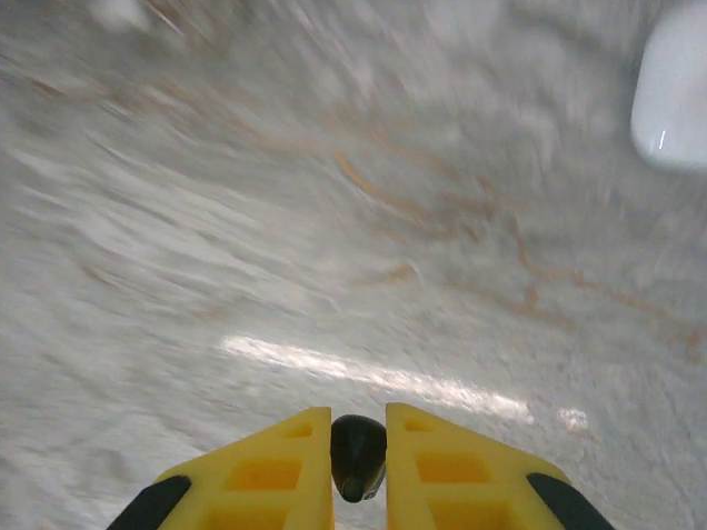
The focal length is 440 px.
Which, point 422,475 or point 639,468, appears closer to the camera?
point 422,475

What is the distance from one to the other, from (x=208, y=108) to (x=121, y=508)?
20.8 cm

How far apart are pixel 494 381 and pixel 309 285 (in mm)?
79

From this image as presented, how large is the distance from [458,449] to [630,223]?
10.8 centimetres

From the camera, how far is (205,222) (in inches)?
7.05

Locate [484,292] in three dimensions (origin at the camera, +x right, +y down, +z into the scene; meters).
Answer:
(0.047, 0.010, 0.155)

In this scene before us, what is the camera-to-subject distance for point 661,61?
0.127 m

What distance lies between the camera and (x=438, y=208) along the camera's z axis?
15.4cm

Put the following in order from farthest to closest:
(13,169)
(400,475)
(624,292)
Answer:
(13,169)
(624,292)
(400,475)

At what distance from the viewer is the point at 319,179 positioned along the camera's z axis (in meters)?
0.163

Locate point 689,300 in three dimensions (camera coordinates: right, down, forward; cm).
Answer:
(10.8, 1.1, 13.8)

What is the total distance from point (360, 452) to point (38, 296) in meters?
0.201

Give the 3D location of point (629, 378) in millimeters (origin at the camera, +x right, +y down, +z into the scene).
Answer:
(95, 39, 148)

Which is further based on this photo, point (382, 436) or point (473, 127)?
point (473, 127)

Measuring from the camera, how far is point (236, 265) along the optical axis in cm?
17.9

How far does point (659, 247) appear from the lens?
13.8 centimetres

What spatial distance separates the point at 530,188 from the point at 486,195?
14 mm

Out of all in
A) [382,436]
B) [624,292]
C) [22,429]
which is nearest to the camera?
[382,436]

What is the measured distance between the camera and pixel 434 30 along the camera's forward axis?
0.142 metres

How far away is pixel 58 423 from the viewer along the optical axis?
22.6cm

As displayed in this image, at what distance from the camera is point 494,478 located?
2.51 inches

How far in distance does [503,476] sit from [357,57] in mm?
137

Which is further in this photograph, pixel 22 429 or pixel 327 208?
pixel 22 429
